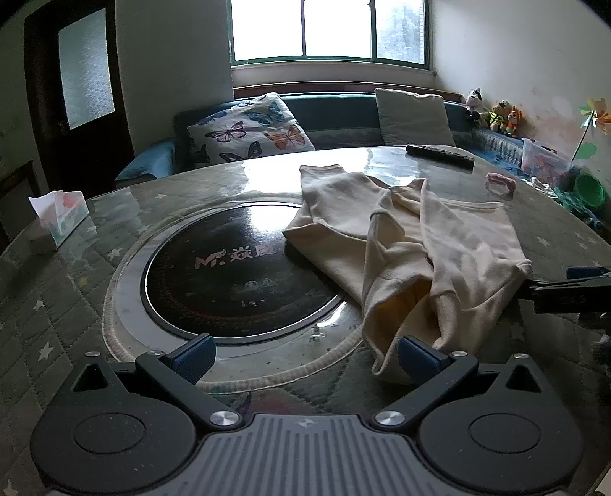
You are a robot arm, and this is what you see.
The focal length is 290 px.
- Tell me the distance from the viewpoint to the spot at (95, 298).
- 24.5 cm.
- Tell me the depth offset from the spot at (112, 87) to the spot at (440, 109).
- 39.1 cm.
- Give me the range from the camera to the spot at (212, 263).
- 28.9 cm.
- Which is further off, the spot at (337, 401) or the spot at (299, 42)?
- The spot at (299, 42).
